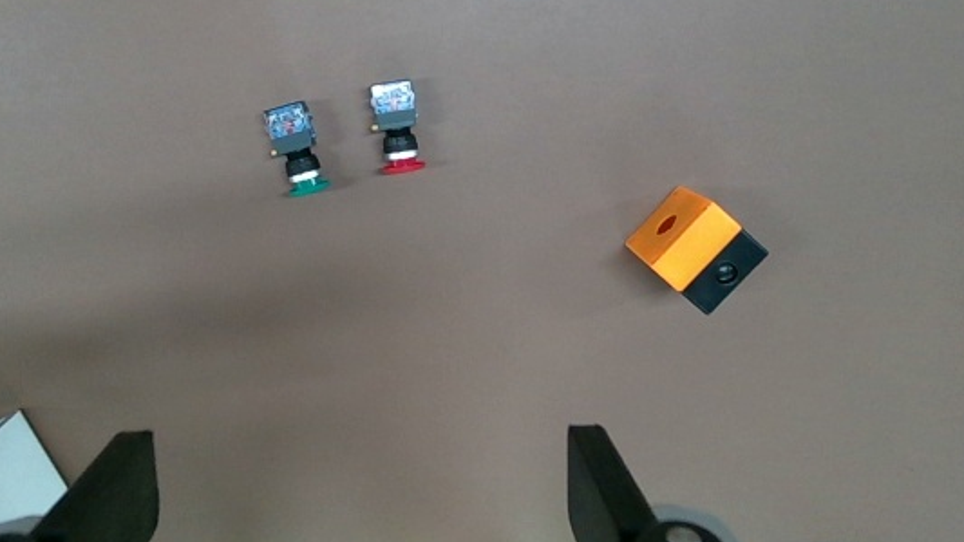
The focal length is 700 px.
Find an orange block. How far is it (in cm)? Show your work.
Location: (684, 235)
Edges: (653, 268), (713, 203)
Apparent size = sqrt((713 - 653)^2 + (268 - 203)^2) = 88 px
Physical size ≈ 7.0 cm
Depth = focal length * physical size / apparent size = 700 * 7.0 / 88 = 55.7 cm
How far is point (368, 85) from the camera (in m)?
0.609
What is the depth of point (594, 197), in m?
0.627
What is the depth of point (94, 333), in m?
0.653
